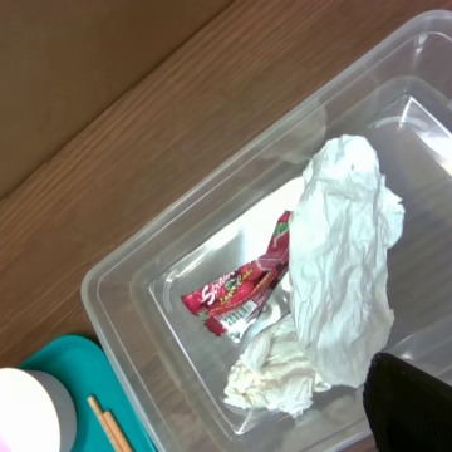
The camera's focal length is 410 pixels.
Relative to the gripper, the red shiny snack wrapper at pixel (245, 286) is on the right.
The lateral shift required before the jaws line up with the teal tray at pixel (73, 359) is 10.2 cm to the left.
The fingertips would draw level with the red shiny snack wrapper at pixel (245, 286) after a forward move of 20.7 cm.
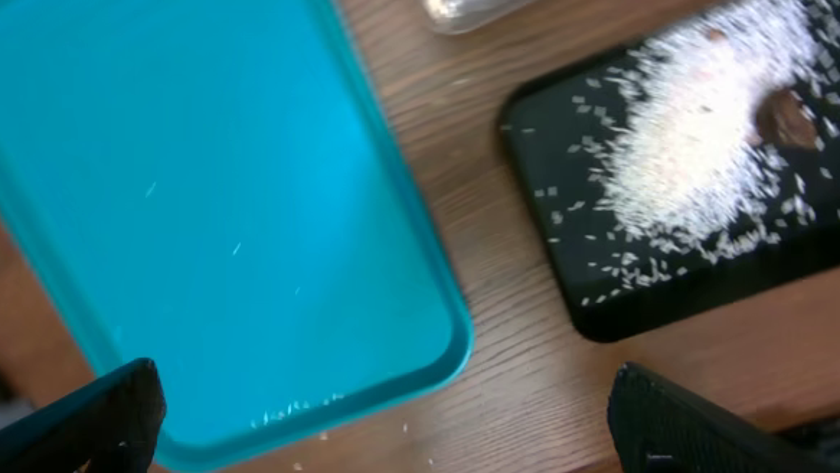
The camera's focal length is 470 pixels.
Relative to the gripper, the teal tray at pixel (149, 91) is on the left.
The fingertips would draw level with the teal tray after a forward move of 28.4 cm.
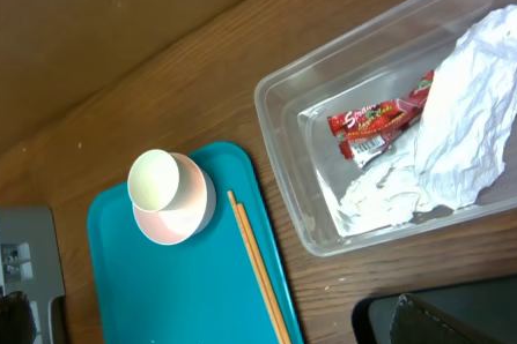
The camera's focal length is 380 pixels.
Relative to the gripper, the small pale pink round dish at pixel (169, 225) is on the left.
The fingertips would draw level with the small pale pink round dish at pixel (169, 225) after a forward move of 34.4 cm.
